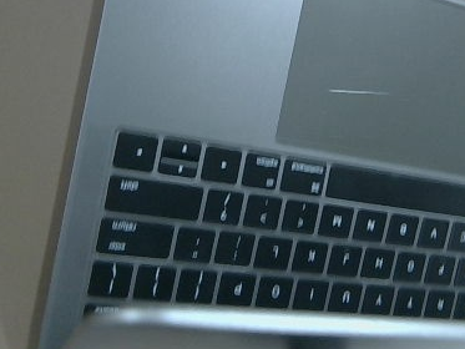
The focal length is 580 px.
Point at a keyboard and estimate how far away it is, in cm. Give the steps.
Position in the image: (208, 223)
Edges: (334, 311), (347, 164)
Span in pixels = sqrt((347 - 334)^2 + (311 - 164)^2) = 148 px
Physical span: about 7.3 cm
Depth = focal length * physical span / span in pixels = 580 * 7.3 / 148 = 28.6 cm
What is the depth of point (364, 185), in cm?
28.5
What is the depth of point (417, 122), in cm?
29.2
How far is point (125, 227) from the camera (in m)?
0.25
